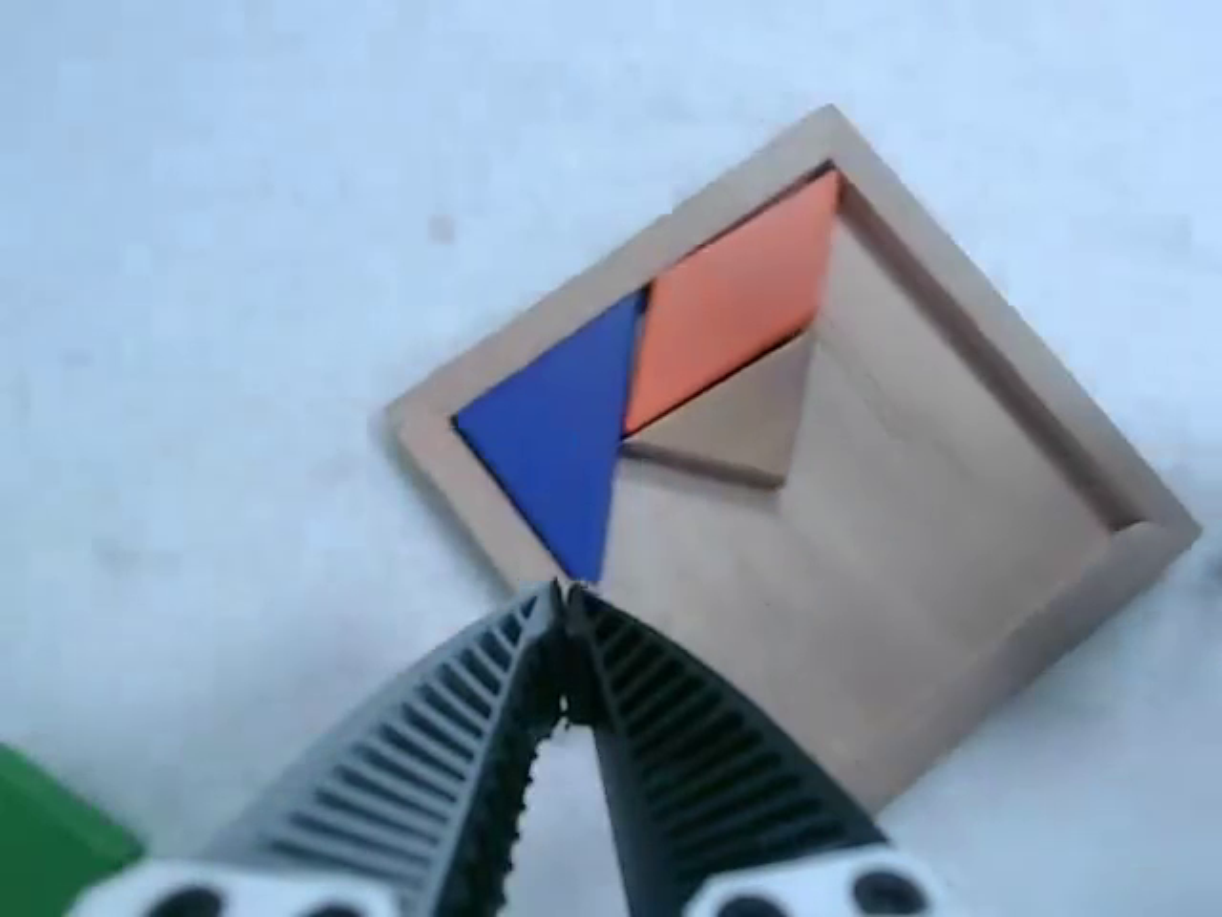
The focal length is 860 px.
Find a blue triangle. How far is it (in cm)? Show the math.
Pixel: (556, 430)
Edges: (461, 409), (621, 436)
Size in the image = sqrt((621 - 461)^2 + (436 - 409)^2) = 162 px
True size ≈ 3.3 cm
Distance = focal length * true size / size in the image = 860 * 3.3 / 162 = 17.5 cm
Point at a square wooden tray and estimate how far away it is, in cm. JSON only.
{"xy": [896, 514], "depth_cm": 17.8}
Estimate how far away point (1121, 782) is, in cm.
17.1
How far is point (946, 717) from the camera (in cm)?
16.9
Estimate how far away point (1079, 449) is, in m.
0.179
